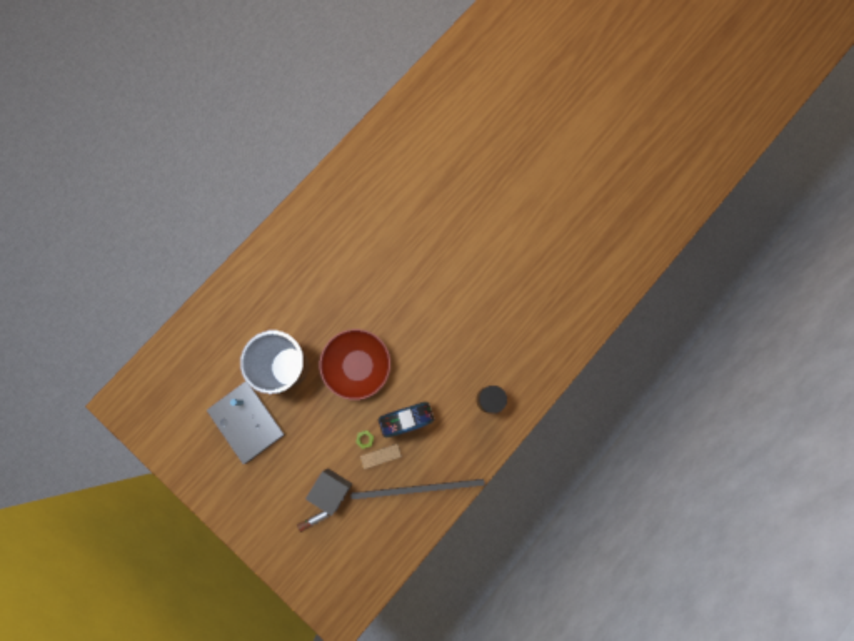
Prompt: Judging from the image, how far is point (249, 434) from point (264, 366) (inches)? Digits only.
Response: 4.4

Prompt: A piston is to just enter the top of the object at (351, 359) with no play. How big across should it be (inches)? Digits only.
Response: 4.3

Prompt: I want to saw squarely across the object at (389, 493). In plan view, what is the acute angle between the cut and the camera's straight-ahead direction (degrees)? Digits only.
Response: 6

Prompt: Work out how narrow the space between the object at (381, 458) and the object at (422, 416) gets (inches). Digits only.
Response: 0.6

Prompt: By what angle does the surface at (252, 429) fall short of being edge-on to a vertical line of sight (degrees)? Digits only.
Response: 89

